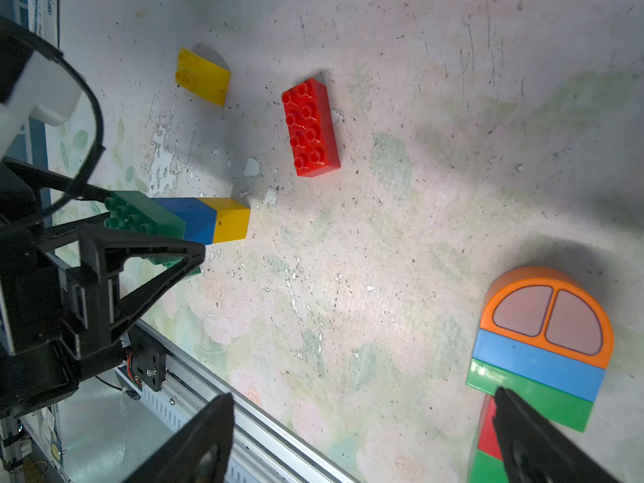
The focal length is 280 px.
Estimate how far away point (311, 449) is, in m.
0.294
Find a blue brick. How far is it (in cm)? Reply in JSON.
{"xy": [576, 377], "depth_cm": 15.1}
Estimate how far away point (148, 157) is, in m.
0.355
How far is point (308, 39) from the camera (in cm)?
23.3
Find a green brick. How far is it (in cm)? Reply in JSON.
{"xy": [557, 405], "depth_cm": 15.7}
